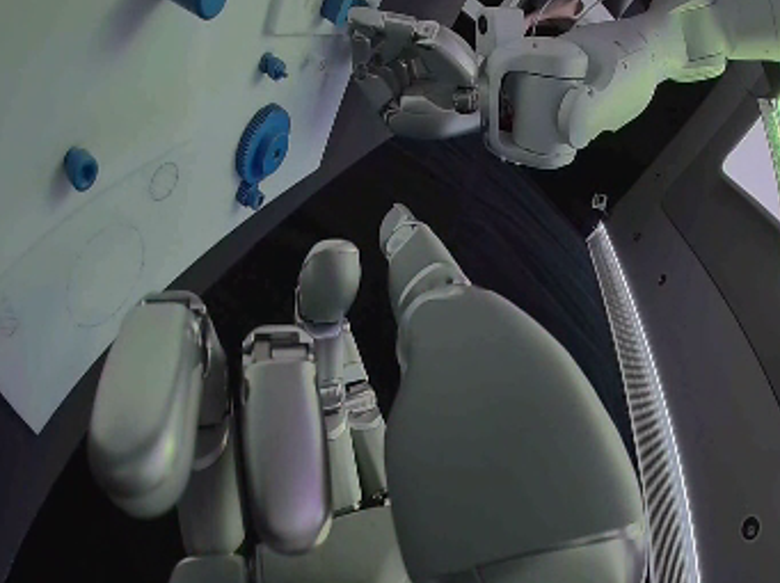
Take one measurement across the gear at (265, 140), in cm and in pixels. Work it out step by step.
Physical size ≈ 8.0 cm
Edges: (236, 199), (282, 107)
Size in the image = sqrt((282 - 236)^2 + (199 - 107)^2) = 103 px
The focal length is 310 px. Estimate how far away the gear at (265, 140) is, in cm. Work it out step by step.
Distance = focal length * physical size / size in the image = 310 * 8.0 / 103 = 24.1 cm
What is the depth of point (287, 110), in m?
0.255
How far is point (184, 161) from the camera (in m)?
0.167
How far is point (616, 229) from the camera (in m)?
2.566
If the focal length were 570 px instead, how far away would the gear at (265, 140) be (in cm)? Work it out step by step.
Distance = focal length * physical size / size in the image = 570 * 8.0 / 103 = 44.3 cm
